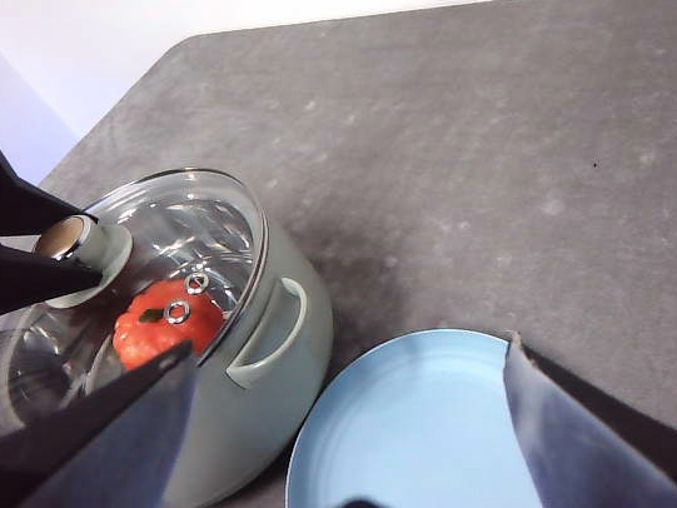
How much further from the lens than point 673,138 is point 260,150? 0.238 metres
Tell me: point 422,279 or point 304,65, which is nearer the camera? Point 422,279
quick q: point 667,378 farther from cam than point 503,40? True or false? False
